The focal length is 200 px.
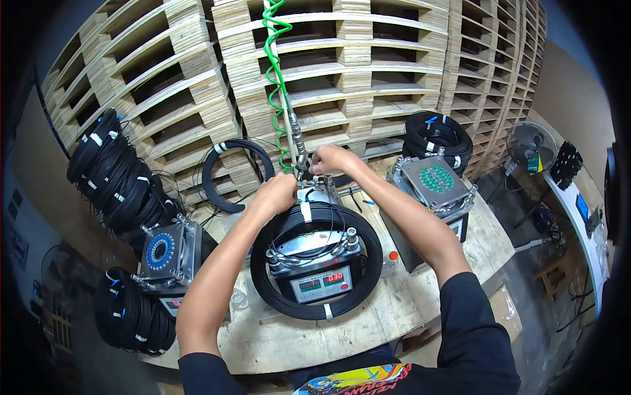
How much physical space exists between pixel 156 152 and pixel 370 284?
990 mm

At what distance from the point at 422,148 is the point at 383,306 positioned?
1.954ft

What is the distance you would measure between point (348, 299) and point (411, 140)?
665mm

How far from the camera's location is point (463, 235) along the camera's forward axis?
52.0 centimetres

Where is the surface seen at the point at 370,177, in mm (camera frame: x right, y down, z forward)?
(108, -31, 361)

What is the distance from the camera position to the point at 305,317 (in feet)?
1.455

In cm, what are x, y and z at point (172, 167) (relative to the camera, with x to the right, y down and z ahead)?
(-67.9, -13.0, 80.3)

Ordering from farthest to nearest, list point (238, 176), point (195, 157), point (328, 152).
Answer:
point (238, 176), point (195, 157), point (328, 152)

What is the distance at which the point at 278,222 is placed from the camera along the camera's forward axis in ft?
1.364

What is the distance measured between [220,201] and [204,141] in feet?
1.020

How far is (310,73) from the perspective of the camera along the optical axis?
67.0cm

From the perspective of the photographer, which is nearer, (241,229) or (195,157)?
(241,229)

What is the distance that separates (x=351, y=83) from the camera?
2.430 ft

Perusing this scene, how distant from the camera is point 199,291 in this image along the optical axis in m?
0.235

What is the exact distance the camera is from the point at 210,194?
2.600 ft

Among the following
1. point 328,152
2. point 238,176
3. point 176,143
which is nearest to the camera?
point 328,152

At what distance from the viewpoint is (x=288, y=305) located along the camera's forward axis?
1.466 feet

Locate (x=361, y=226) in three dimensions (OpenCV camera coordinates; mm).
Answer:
(108, 70, 430)

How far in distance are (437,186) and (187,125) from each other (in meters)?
0.961

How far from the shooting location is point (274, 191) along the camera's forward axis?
375 millimetres

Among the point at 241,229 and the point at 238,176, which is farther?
the point at 238,176

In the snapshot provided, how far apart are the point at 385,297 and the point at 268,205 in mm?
491
